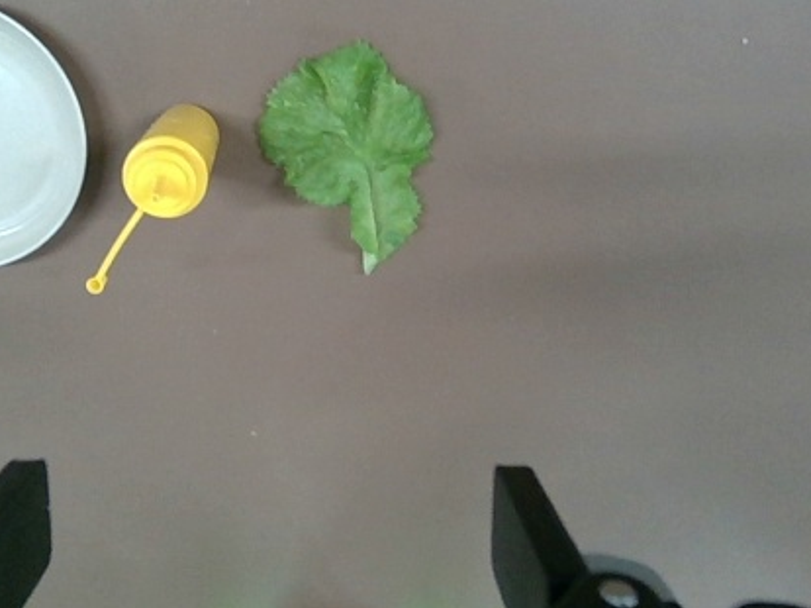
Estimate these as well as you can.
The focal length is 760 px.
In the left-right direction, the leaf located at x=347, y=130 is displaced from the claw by 2.8 cm to the right.
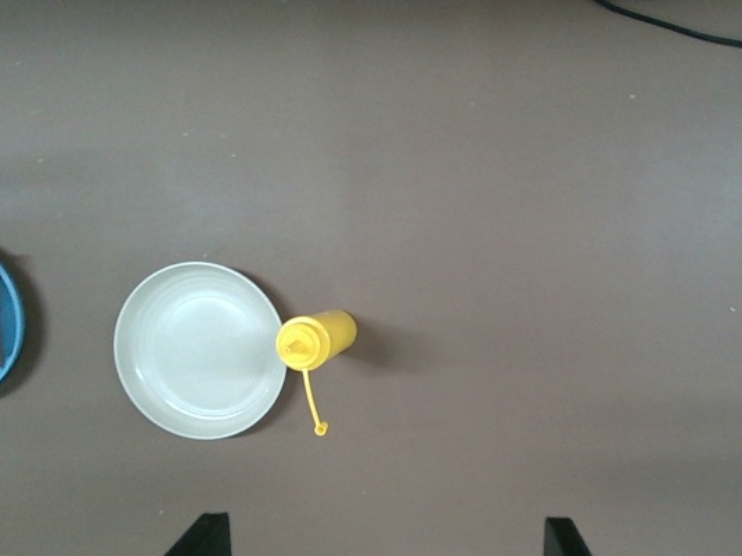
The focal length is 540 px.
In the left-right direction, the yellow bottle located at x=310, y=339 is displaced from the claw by 8.5 cm to the left.
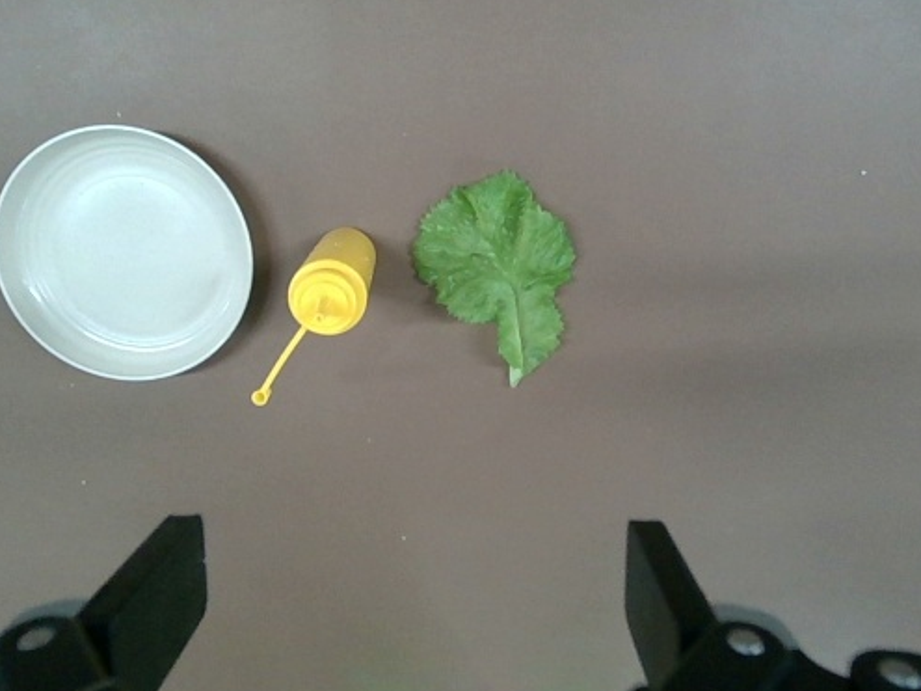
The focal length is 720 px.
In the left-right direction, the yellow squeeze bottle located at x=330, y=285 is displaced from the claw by 7.0 cm to the left.
